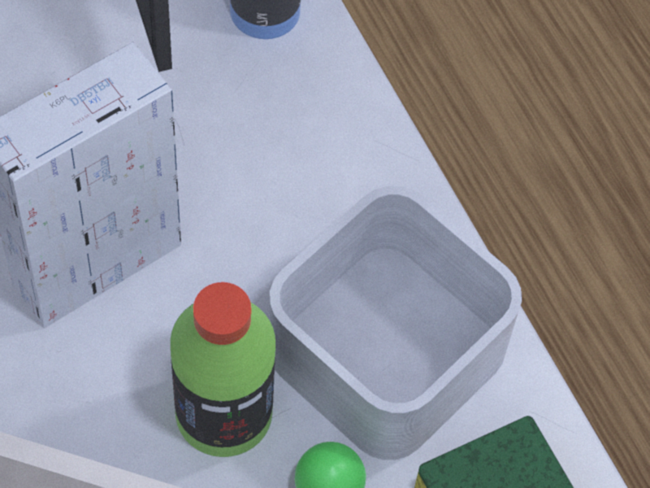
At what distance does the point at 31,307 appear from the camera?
109.8cm

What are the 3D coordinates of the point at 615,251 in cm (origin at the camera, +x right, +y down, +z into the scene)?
(29.6, 0.8, 189.5)

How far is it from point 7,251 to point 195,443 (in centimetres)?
15.4

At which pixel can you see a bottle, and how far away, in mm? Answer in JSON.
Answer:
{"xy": [223, 372], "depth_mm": 974}

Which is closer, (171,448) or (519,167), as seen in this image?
(171,448)

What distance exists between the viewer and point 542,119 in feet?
6.45

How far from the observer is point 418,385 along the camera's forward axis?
1.09 m

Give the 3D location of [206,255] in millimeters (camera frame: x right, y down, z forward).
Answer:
(-72, 7, 1126)

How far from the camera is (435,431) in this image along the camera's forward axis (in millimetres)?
1075

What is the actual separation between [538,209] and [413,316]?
0.83 metres

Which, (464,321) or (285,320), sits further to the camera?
(464,321)

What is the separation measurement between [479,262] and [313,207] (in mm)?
132

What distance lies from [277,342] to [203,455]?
7.8 centimetres

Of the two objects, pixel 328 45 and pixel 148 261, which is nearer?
pixel 148 261

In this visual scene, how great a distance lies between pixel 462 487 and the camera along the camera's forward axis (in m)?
1.02

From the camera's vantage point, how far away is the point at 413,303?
1.11 metres

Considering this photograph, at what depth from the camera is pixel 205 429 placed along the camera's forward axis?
1032 mm

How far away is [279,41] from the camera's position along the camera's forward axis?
120.1cm
